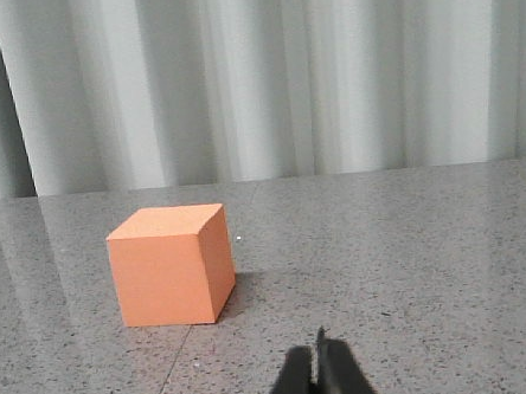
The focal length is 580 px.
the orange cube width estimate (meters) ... 0.081
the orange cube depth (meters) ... 0.363
